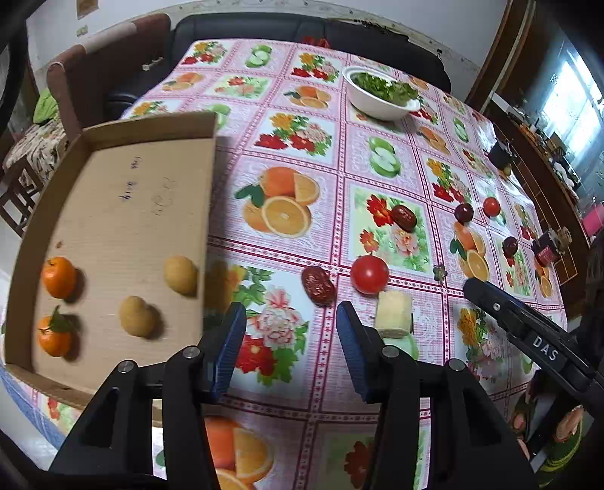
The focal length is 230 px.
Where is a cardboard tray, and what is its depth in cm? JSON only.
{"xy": [124, 203], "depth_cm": 18.8}
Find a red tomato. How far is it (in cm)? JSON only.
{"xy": [370, 273], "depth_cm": 17.0}
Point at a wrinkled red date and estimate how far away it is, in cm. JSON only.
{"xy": [317, 285], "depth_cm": 16.8}
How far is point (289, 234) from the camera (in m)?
0.206
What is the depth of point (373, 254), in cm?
20.9
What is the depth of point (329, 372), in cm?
15.2
